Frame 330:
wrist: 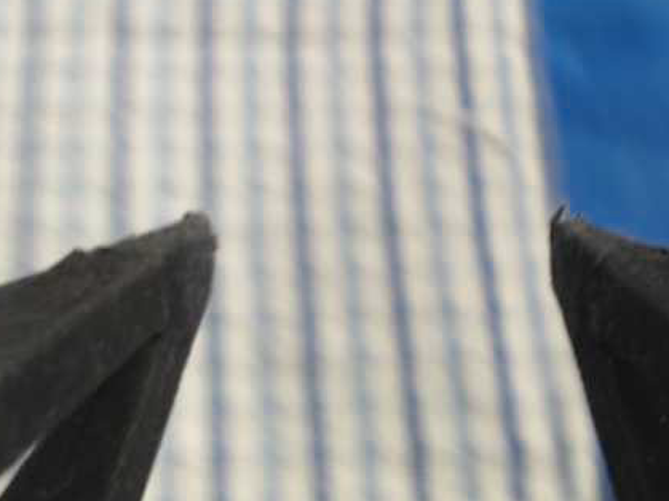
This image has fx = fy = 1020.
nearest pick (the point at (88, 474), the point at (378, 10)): The point at (88, 474).
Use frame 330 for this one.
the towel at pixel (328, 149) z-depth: 12.1 in.
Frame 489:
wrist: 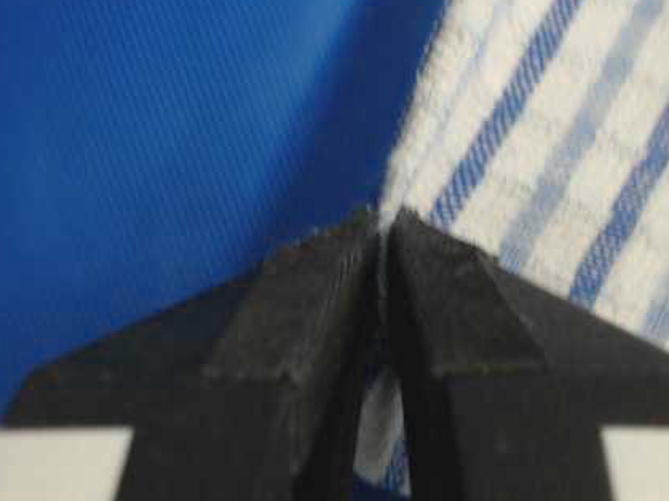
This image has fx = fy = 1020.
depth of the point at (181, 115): 7.0 in.
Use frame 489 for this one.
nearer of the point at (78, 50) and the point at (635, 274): The point at (635, 274).
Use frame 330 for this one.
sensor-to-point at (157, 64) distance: 12.3 in.
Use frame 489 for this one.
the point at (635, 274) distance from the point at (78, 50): 4.3 in.
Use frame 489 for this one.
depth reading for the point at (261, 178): 6.9 in.
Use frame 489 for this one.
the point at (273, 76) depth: 7.0 in.
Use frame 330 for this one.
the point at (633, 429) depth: 5.2 in.
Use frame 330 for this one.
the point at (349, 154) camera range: 12.1 in.
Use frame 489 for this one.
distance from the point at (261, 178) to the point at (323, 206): 0.5 in.
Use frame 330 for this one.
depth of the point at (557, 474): 11.0 in.
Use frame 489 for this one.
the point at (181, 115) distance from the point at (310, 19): 1.1 in.
